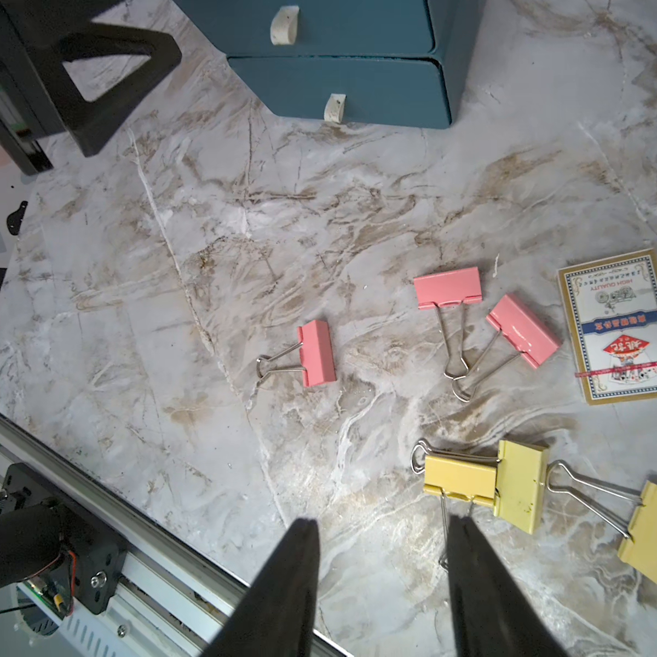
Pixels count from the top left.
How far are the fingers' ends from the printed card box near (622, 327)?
It's 22 cm.
